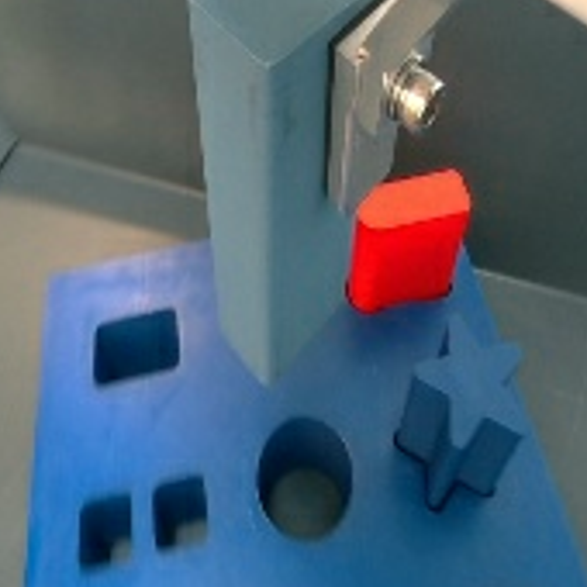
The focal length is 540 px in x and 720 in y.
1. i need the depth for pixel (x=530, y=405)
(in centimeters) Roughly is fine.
31
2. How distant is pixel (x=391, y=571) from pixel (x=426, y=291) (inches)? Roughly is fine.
4
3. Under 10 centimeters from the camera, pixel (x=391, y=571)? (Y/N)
N.
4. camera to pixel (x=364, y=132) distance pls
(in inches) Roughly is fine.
5
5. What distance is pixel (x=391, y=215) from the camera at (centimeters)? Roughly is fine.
24
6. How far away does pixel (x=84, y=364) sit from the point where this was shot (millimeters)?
272
